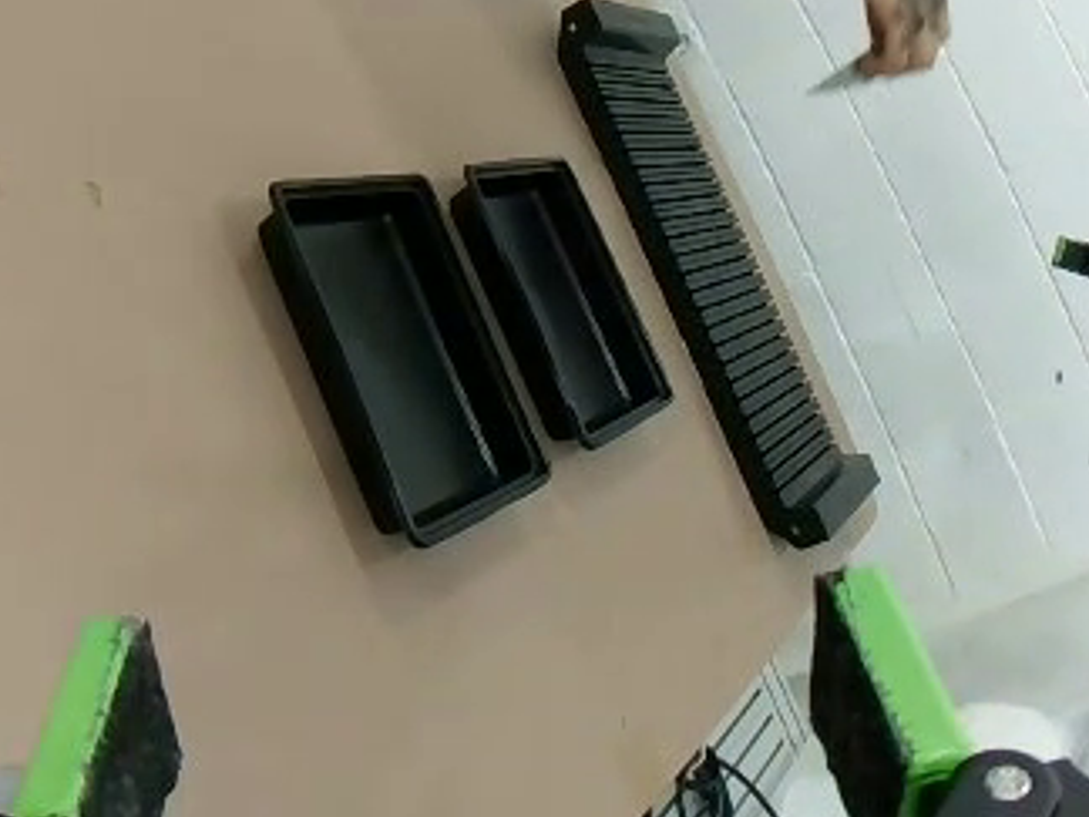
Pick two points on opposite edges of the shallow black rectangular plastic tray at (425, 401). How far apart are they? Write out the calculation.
True size ~ 18.7 cm
Opposite edges: (331, 182), (473, 524)
Size in the image = sqrt((473 - 331)**2 + (524 - 182)**2) = 370 px
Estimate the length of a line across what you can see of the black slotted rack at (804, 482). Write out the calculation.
True size ~ 47.4 cm
Opposite edges: (595, 1), (836, 534)
Size in the image = sqrt((836 - 595)**2 + (534 - 1)**2) = 585 px
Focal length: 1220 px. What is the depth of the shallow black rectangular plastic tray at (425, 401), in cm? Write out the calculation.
Distance = focal length * true size / size in the image = 1220 * 18.7 / 370 = 61.7 cm
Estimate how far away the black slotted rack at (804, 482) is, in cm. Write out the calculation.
Distance = focal length * true size / size in the image = 1220 * 47.4 / 585 = 98.9 cm
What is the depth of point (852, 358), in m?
2.06
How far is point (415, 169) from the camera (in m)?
0.74
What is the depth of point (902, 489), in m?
2.04
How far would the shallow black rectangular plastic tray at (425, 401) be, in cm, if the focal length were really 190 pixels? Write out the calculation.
Distance = focal length * true size / size in the image = 190 * 18.7 / 370 = 9.6 cm
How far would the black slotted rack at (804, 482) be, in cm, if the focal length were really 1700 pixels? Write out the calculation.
Distance = focal length * true size / size in the image = 1700 * 47.4 / 585 = 137.7 cm
